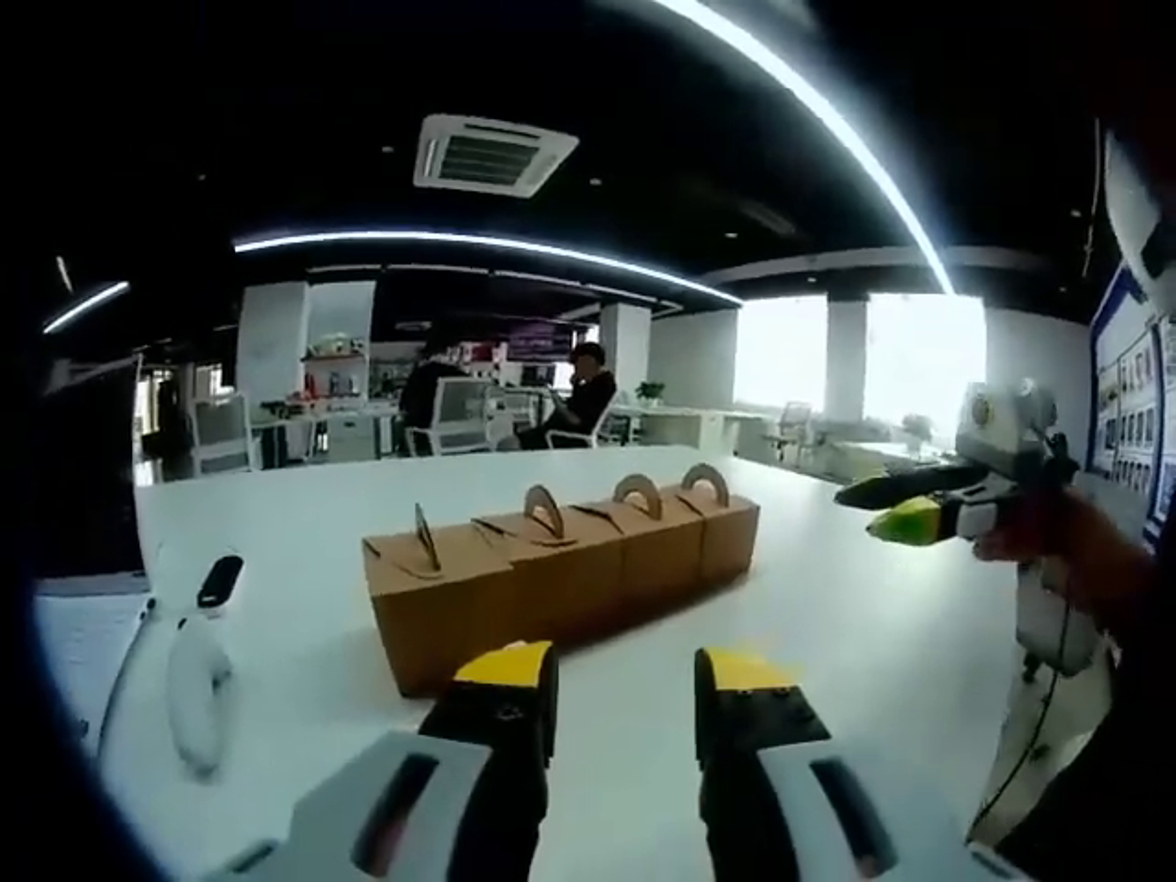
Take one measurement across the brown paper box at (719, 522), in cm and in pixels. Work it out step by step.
Physical span: about 13.4 cm
Opposite edges: (695, 465), (740, 572)
Span in pixels = sqrt((740 - 695)^2 + (572 - 465)^2) = 116 px
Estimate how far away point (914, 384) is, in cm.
326.4
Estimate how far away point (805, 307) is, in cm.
415.1
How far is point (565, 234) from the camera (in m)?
3.406
